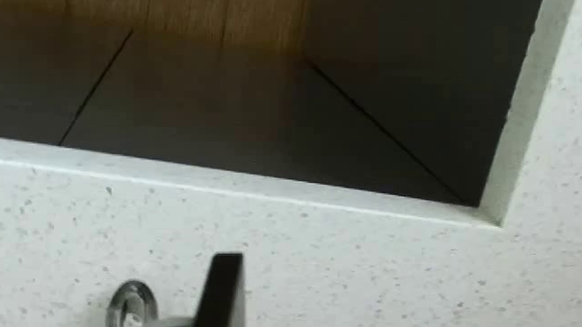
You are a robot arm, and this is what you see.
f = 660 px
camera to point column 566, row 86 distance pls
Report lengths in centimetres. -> 36.5
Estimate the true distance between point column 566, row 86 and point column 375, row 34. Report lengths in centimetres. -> 40.5
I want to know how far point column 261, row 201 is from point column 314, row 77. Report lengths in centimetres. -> 62.6
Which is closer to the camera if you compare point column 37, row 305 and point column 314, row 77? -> point column 37, row 305
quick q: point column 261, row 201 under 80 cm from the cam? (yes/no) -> Yes
